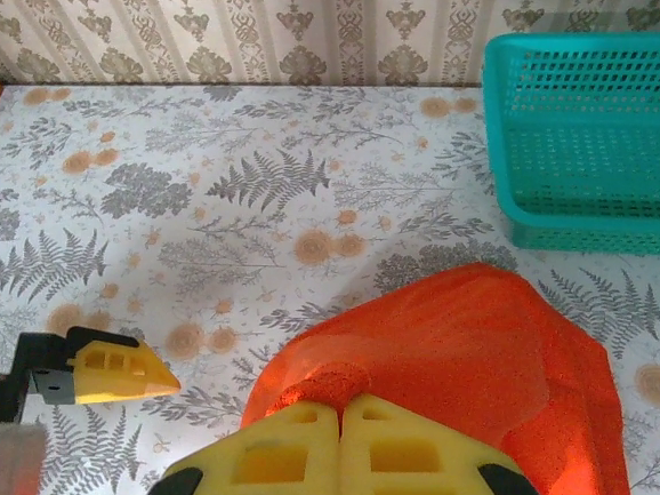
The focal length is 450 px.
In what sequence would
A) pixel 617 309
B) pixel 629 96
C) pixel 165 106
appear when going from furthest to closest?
1. pixel 165 106
2. pixel 629 96
3. pixel 617 309

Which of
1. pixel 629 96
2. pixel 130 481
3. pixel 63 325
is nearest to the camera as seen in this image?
pixel 130 481

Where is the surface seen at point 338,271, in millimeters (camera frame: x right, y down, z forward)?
(9, 27, 498)

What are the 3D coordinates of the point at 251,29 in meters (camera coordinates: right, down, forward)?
(-0.105, -0.292, 0.594)

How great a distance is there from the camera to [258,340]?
1.530 feet

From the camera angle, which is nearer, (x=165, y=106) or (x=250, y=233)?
(x=250, y=233)

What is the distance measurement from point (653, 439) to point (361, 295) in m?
0.293

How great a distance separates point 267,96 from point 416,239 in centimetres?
31.5

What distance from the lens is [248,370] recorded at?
45.1 cm

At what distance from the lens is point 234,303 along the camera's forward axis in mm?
490

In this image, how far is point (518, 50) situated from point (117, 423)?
59.1 cm

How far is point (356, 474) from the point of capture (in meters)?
0.061

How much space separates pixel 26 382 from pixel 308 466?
217 millimetres

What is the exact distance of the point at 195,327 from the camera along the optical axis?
480 mm

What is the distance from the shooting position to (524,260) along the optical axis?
0.483 m

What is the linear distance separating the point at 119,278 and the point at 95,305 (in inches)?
1.55

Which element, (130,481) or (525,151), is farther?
(525,151)

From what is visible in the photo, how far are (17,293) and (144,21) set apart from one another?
0.388m

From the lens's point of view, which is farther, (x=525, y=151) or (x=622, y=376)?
(x=525, y=151)

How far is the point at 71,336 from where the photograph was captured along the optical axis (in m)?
0.239

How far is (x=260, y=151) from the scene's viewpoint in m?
0.596

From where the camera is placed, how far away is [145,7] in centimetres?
58.5

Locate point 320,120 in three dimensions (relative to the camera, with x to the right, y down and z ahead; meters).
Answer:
(-0.013, -0.175, 0.614)
